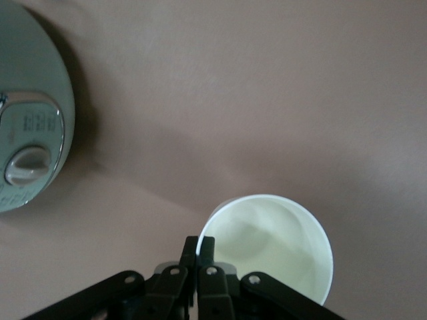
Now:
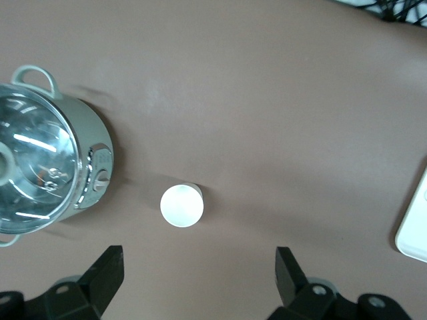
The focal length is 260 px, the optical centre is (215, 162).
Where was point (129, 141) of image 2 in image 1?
[108, 98]
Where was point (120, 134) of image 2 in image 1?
[94, 83]
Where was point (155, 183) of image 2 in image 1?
[143, 179]
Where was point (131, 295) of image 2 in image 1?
out of view
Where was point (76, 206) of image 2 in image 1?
out of view
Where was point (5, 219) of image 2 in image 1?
out of view
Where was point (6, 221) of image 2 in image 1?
out of view
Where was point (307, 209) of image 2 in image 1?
[413, 274]
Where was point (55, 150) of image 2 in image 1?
out of view
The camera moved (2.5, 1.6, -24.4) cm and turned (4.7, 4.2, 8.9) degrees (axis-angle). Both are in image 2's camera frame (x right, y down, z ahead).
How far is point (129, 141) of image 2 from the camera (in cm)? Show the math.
Same point in image 1: (108, 98)
Lens distortion: small
With the camera's turn undone = (108, 98) rotated by (-4.7, -4.2, -8.9) degrees = (80, 137)
Parallax in x = 80 − 129 = -49 px
Pixels from centre = 80 − 215 = -135 px
Depth = (focal length × move right − pixels from centre × move ahead) / parallax = (260 × 2.5 − (-135) × (-24.4)) / (-49) = (650 − 3294) / (-49) = -2644 / (-49) = 54.0 cm
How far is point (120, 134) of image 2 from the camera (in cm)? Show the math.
Same point in image 1: (94, 83)
Lens distortion: small
With the camera's turn undone = (94, 83) rotated by (-4.7, -4.2, -8.9) degrees = (63, 124)
Parallax in x = 63 − 120 = -57 px
Pixels from centre = 63 − 215 = -152 px
Depth = (focal length × move right − pixels from centre × move ahead) / parallax = (260 × 2.5 − (-152) × (-24.4)) / (-57) = (650 − 3708.8) / (-57) = -3058.8 / (-57) = 53.7 cm
